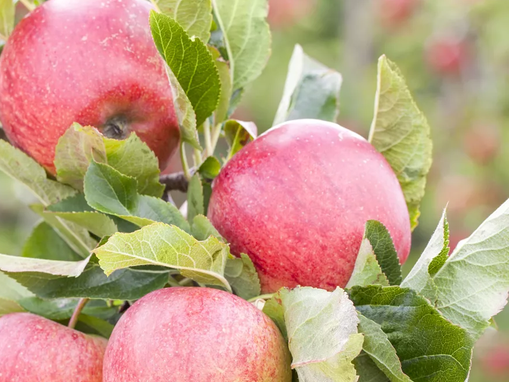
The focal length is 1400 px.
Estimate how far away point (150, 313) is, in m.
0.461
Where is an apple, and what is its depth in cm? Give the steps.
Position in the image: (306, 204)
Edge pixels: (209, 210), (403, 195)
Span in pixels = sqrt((403 - 209)**2 + (210 - 195)**2) = 195 px
Real span ~ 6.7 cm
Depth = focal length * real span / span in pixels = 1400 * 6.7 / 195 = 48.1 cm
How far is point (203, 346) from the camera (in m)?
0.450
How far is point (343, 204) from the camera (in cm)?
47.9
